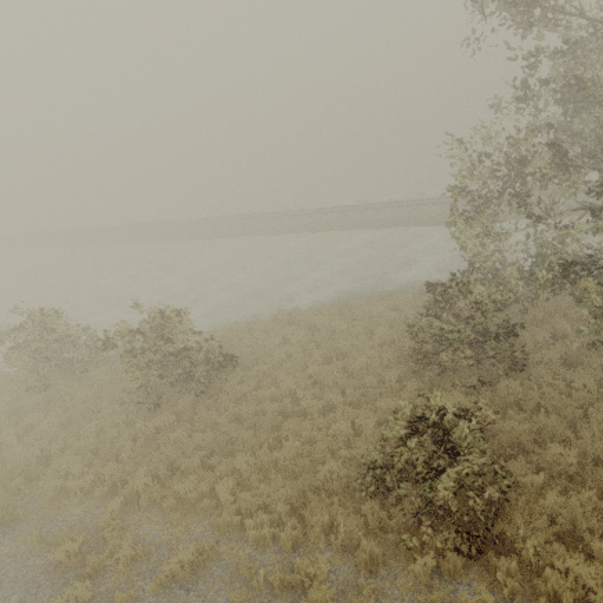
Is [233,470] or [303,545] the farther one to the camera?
[233,470]

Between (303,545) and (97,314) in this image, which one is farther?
(97,314)

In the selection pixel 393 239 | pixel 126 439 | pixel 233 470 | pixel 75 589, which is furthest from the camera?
pixel 393 239

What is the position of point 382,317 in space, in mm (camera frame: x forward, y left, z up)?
(17439, -3217, -556)

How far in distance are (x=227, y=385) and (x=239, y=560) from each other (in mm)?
5683

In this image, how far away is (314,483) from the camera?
9943mm

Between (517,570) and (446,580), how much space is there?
3.88ft

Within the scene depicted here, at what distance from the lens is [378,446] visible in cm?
932

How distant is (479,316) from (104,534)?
9.76 metres

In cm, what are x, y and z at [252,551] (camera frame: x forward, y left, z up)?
(911, 93, -478)

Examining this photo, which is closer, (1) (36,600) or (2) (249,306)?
(1) (36,600)

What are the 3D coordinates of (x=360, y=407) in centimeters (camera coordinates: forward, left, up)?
(1282, -169, -293)

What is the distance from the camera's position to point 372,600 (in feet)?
23.6

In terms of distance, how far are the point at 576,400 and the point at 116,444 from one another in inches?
478

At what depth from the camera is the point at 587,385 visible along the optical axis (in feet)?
37.1

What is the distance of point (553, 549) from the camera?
7.82 m

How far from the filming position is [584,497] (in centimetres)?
820

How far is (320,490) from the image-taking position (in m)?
10.4

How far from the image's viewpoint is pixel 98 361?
1747cm

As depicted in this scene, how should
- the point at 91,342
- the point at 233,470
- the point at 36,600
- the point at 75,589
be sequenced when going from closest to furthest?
the point at 75,589 < the point at 36,600 < the point at 233,470 < the point at 91,342
